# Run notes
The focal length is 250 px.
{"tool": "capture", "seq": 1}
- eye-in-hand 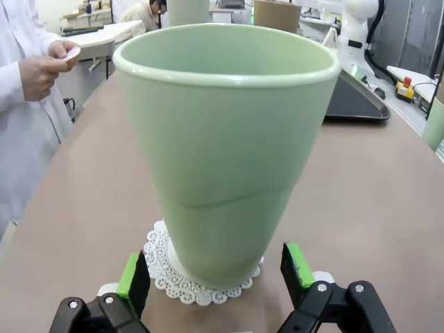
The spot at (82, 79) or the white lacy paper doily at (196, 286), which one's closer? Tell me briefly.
That would be the white lacy paper doily at (196, 286).
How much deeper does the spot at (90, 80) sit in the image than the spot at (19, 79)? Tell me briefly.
About 2159 mm.
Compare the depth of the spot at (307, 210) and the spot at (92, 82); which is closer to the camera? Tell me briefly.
the spot at (307, 210)
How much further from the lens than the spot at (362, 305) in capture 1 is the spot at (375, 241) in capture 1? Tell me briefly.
117 mm farther.
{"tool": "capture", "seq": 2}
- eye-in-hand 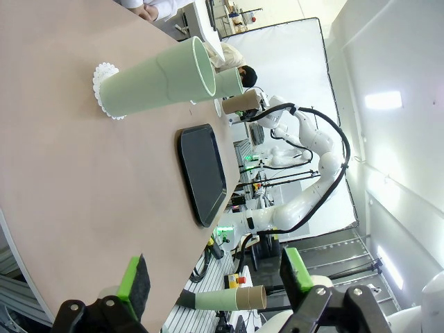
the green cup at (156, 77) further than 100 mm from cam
yes
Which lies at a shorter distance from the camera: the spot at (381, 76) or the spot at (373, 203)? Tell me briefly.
the spot at (381, 76)
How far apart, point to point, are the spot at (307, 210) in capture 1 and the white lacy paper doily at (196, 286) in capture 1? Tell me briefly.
122 mm
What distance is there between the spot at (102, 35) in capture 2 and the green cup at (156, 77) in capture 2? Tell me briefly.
Looks like 169 mm.
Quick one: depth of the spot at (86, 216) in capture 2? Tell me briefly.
269 mm.
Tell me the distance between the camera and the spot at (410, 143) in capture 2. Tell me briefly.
2454 mm, roughly.
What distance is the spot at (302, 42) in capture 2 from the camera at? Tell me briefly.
Close to 3188 mm.
